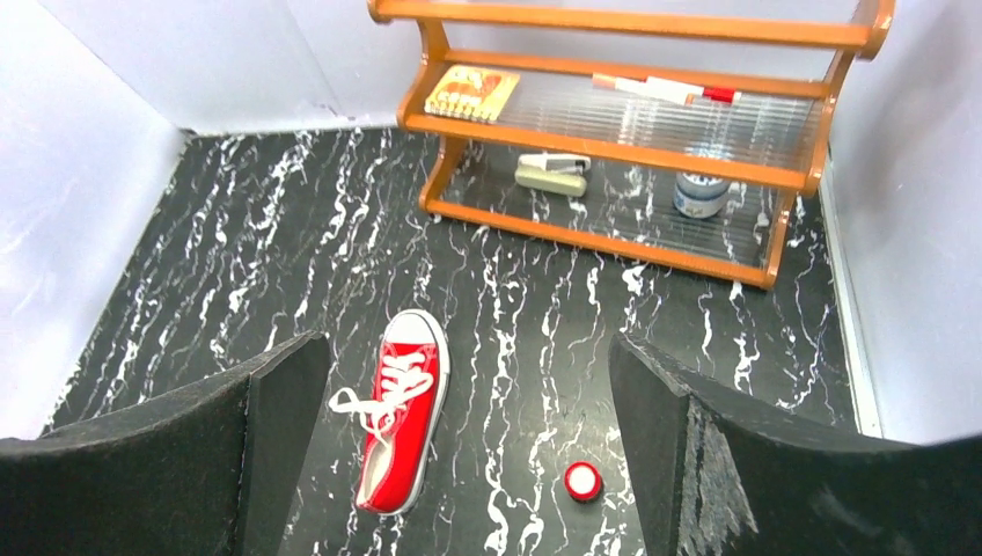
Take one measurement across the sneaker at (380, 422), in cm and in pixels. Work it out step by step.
Real span ≈ 24.2 cm
Edge pixels: (359, 507), (409, 310)
Apparent span = √((409 - 359)² + (507 - 310)²) = 203 px
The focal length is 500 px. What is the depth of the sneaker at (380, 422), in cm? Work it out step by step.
Depth = focal length · real span / apparent span = 500 · 24.2 / 203 = 59.6 cm
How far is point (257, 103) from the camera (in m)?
0.929
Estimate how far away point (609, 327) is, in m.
0.641
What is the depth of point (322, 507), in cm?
61.7
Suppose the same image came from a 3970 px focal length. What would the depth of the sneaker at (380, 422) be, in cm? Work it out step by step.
Depth = focal length · real span / apparent span = 3970 · 24.2 / 203 = 473.3 cm
